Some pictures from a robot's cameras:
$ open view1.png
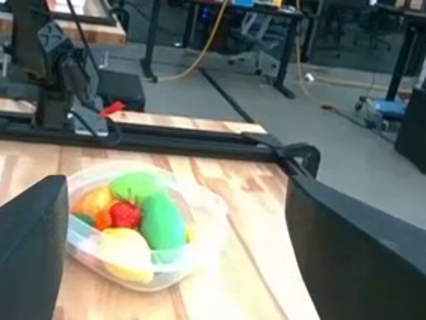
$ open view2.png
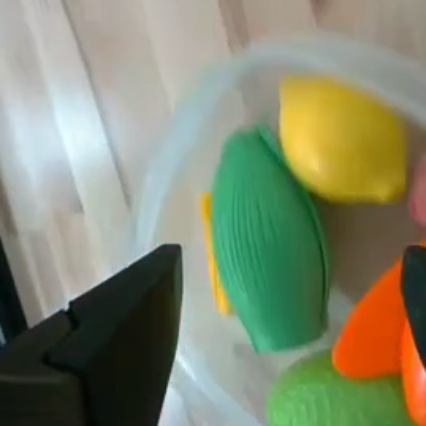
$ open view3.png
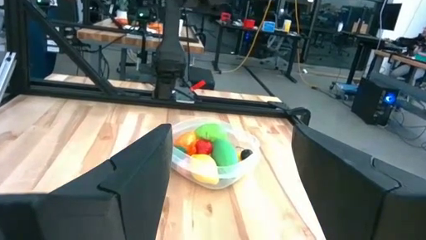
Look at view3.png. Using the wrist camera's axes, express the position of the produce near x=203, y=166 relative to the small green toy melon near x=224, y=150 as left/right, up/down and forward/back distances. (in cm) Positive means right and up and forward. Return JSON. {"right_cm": -3, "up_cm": -2, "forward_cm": -4}
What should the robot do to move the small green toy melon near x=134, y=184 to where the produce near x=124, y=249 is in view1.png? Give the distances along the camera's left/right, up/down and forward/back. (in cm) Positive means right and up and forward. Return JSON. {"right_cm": -1, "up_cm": -4, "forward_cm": -10}
